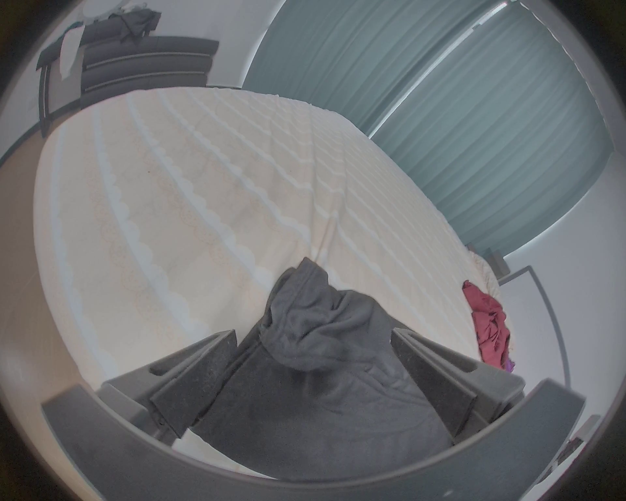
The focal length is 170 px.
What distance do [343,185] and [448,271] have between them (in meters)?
0.49

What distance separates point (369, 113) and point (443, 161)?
2.465ft

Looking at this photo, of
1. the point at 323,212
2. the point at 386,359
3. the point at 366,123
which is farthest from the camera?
the point at 366,123

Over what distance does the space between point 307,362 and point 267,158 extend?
0.31m

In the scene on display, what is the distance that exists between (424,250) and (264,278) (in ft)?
1.55

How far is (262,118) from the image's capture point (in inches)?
14.04

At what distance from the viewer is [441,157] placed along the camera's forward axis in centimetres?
108.5

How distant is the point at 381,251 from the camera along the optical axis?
304mm

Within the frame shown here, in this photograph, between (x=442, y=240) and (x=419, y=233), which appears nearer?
(x=419, y=233)

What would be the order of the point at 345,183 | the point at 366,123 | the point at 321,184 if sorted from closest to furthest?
1. the point at 321,184
2. the point at 345,183
3. the point at 366,123

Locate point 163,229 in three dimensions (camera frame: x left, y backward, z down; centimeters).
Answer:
(14.2, -13.0, -2.0)

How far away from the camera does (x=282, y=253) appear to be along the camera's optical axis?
0.19m

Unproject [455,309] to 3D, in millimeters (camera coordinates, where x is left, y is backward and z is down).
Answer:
(-428, -393, 174)

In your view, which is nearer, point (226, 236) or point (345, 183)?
point (226, 236)

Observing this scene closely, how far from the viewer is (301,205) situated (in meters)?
0.24

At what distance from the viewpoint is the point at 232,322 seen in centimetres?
12.7

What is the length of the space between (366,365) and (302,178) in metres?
0.29

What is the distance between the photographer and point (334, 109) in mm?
1260

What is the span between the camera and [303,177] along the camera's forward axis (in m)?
0.29

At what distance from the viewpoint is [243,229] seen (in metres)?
0.18

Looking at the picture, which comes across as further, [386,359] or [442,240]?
[442,240]

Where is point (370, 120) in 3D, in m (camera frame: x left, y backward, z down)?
(-0.511, -1.193, -1.119)

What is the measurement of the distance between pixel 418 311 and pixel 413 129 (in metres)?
1.51
